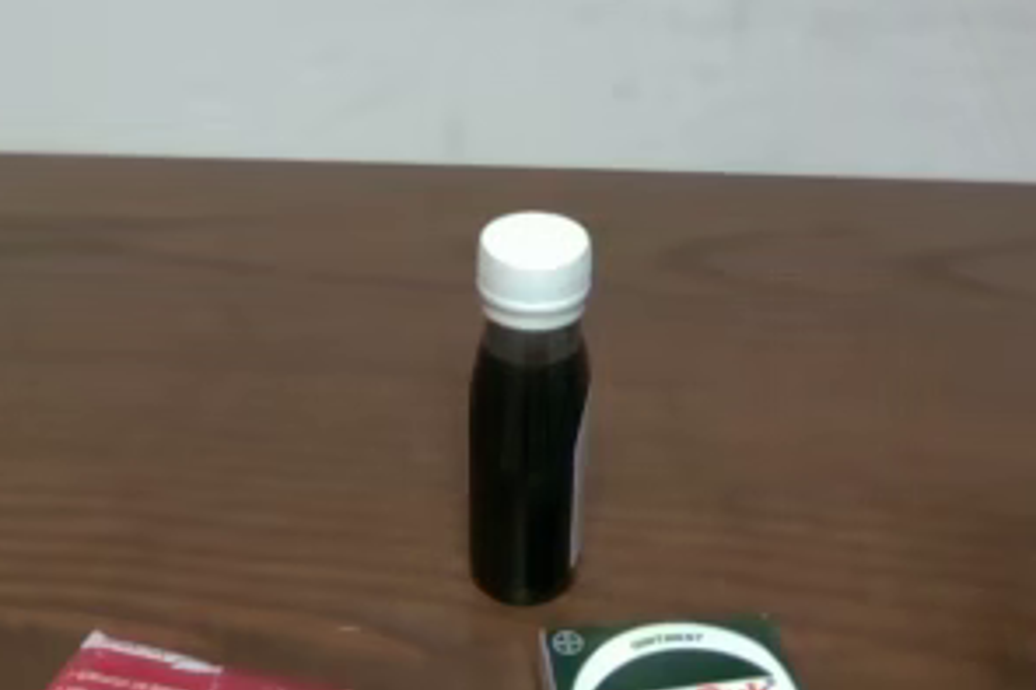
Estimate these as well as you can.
the white cap measured width ... 0.029 m
